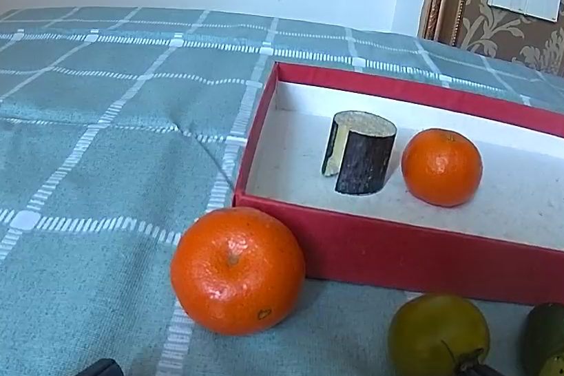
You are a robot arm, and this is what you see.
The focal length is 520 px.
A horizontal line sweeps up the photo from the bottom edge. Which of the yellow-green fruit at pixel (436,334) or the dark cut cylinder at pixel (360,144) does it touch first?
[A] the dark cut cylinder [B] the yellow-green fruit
B
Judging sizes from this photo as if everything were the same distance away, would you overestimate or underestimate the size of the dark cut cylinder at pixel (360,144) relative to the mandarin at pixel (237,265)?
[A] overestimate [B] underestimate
B
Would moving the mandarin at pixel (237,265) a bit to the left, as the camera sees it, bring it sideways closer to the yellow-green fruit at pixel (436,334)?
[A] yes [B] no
B
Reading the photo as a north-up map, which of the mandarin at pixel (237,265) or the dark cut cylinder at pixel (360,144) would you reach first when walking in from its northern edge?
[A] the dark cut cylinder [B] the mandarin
A
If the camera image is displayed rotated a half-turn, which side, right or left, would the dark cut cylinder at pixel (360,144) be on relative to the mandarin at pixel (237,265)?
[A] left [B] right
A
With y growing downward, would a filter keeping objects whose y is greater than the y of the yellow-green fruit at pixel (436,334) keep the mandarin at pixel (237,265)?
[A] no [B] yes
A
